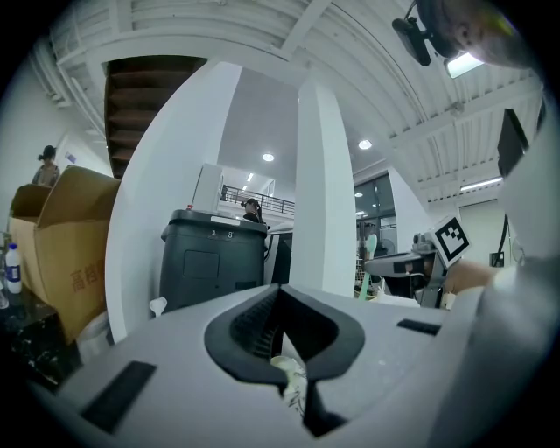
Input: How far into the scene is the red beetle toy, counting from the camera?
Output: no red beetle toy visible
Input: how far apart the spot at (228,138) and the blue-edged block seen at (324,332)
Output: blue-edged block not found
Input: How far back from the lens is the spot at (270,143)?
Output: 4.55 meters
